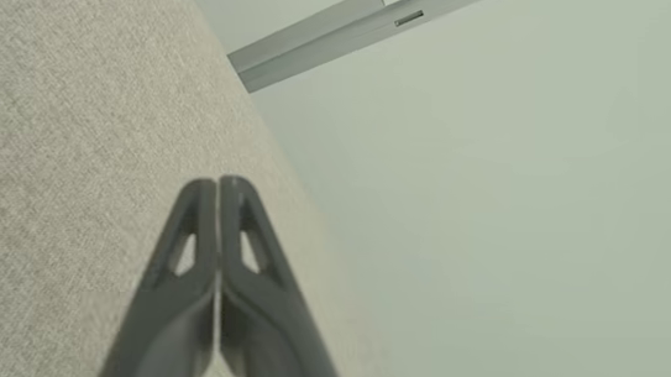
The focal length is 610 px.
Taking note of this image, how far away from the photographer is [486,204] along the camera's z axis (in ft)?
3.004

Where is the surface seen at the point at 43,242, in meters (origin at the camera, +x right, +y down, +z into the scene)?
(-0.099, 0.019, 0.192)

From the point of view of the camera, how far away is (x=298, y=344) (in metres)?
0.071

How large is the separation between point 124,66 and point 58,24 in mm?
45

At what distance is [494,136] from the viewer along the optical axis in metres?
0.850

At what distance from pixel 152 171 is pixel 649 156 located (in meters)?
0.753

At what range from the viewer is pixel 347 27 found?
0.765 metres

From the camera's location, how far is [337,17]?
75.6cm

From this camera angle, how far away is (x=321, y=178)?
0.909m

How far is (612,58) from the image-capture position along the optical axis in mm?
775

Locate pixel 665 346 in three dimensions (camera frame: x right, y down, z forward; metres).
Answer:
(0.494, 0.238, 1.037)

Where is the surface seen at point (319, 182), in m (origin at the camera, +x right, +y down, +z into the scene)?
(-0.023, -0.013, 0.912)

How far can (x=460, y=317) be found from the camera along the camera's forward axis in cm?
105.3

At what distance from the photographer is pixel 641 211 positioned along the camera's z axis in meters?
0.904

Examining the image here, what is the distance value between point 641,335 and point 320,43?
0.682 m

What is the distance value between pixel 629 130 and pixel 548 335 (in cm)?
38.5

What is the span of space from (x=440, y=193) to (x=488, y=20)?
260mm
